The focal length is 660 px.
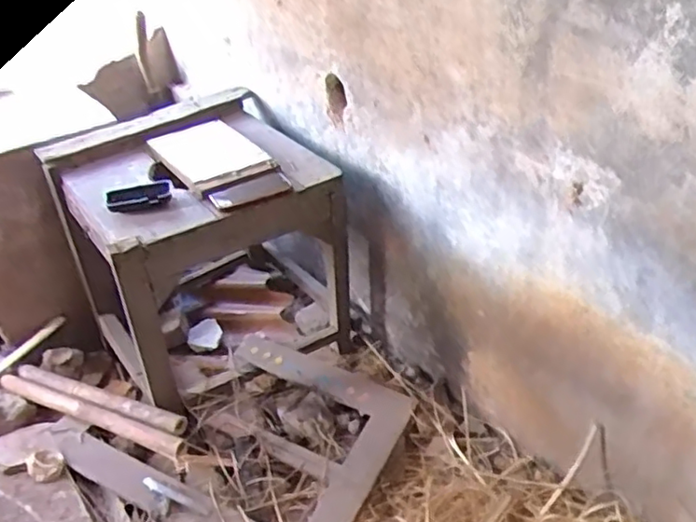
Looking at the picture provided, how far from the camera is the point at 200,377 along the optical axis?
4.591 ft

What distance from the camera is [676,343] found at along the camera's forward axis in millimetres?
795

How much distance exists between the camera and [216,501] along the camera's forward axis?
43.43 inches

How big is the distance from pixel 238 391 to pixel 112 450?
0.815ft

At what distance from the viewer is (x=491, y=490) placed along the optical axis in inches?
41.14

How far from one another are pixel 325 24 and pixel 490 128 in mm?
381

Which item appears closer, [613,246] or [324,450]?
[613,246]

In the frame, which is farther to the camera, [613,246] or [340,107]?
[340,107]

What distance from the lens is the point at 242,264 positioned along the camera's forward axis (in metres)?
1.60

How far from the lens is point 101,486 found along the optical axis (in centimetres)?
114.6

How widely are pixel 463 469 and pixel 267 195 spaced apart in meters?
0.56

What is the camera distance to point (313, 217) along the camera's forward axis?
1139mm

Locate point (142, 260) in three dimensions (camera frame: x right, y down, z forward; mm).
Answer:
(-330, -1, 1054)

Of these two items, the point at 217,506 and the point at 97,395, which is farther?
the point at 97,395

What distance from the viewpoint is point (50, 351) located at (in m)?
1.43

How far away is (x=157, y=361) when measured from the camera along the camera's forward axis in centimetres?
123.6

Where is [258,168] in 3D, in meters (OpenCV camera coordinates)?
(-0.160, -0.167, 1.183)

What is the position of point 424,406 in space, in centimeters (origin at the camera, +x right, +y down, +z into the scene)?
(14.1, 27.0, 121.7)

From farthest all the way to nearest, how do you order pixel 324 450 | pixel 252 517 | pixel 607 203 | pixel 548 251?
pixel 324 450 → pixel 252 517 → pixel 548 251 → pixel 607 203

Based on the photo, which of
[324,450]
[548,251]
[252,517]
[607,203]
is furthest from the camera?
[324,450]

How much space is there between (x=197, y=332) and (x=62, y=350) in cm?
28.5

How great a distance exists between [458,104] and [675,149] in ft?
1.02

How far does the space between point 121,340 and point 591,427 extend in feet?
3.28
